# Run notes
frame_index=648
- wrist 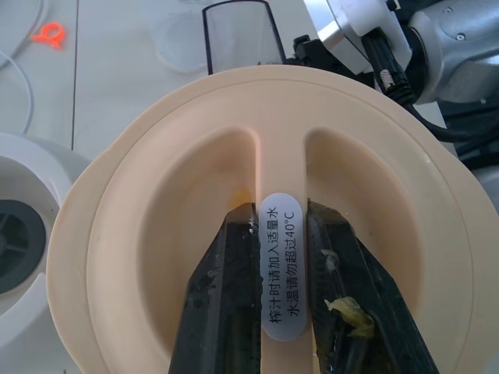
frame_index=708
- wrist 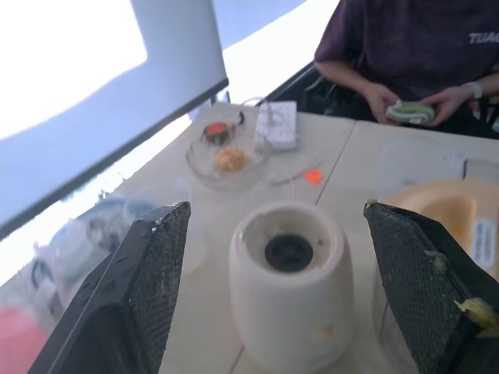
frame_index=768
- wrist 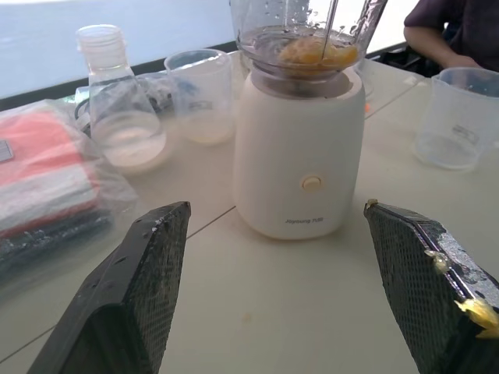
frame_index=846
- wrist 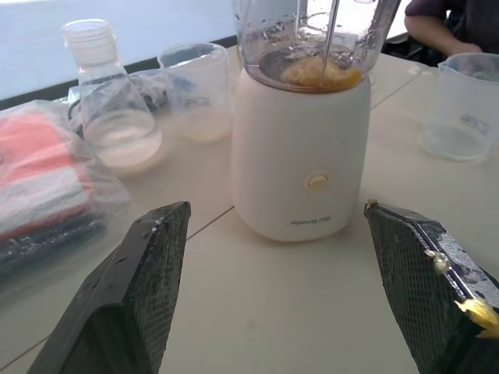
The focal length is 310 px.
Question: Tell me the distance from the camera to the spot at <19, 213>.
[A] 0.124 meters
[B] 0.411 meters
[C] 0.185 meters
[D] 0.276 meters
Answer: [D] 0.276 meters

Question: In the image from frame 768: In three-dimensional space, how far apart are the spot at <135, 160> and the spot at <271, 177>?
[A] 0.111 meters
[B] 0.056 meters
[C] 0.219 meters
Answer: [C] 0.219 meters

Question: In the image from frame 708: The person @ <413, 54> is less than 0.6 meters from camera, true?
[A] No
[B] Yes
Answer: [A] No

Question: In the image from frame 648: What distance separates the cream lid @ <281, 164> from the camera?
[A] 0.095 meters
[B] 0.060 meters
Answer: [A] 0.095 meters

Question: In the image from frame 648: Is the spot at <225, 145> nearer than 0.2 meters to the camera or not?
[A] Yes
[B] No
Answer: [A] Yes

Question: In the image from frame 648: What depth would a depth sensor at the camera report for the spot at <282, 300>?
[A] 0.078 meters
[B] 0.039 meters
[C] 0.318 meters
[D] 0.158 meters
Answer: [A] 0.078 meters

